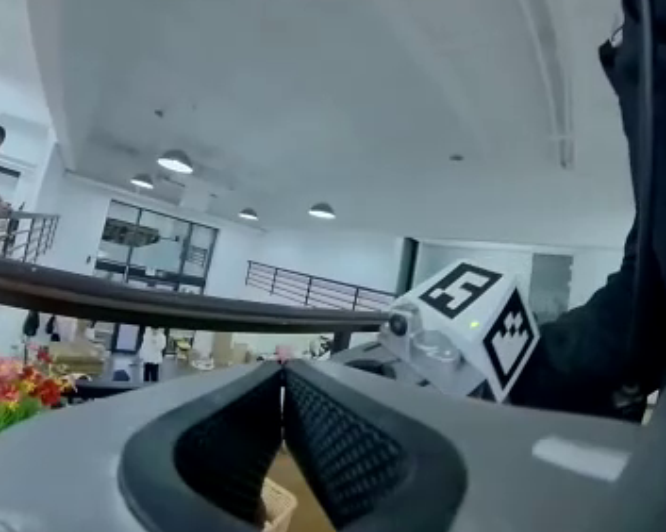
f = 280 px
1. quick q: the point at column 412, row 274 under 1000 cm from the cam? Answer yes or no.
Yes.
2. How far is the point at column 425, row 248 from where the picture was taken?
Approx. 704 cm.
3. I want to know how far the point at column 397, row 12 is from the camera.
Approx. 207 cm.
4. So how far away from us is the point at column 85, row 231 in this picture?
Approx. 551 cm.
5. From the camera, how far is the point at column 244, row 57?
Approx. 286 cm.
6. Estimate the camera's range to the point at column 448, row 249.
Approx. 677 cm.
